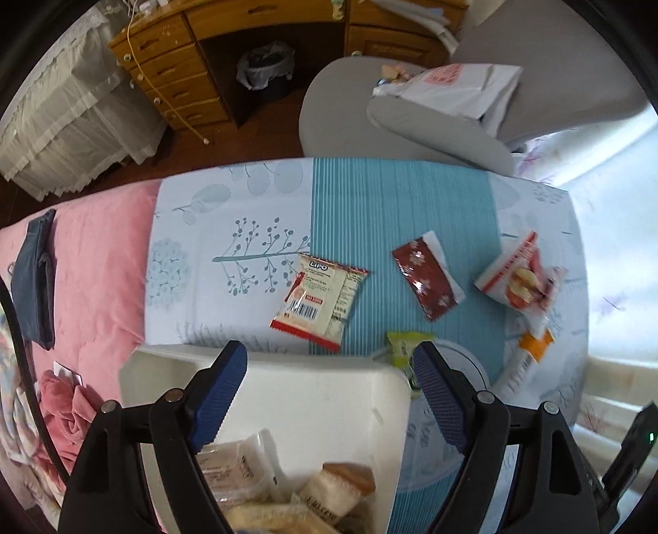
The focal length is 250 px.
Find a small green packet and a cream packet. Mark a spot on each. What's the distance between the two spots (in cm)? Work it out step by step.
Small green packet: pixel (405, 349), depth ≈ 23.0 cm
Cream packet: pixel (319, 302), depth ≈ 23.6 cm
Offset across the image ≈ 9.5 cm
Depth offset = 23.6 - 23.0 = 0.6 cm
Straight-line distance = sqrt(offset across the image^2 + depth offset^2) = sqrt(9.5^2 + 0.6^2) = 9.5 cm
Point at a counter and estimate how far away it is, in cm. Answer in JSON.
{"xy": [370, 197], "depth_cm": 26.6}
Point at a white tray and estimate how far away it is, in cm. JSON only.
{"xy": [383, 394], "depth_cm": 21.3}
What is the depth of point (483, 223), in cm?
26.2
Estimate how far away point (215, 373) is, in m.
0.083
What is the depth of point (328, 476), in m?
0.211
